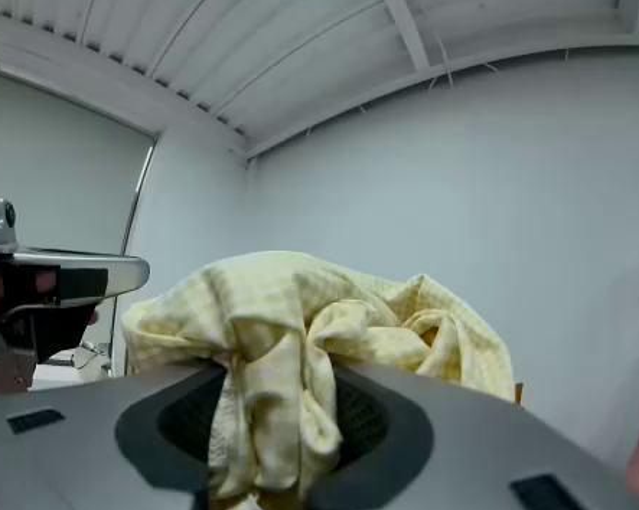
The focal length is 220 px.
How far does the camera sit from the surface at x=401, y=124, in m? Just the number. 1.45
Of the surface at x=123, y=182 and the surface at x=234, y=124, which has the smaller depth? surface at x=123, y=182
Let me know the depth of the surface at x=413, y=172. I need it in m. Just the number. 1.37
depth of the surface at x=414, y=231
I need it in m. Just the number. 1.32
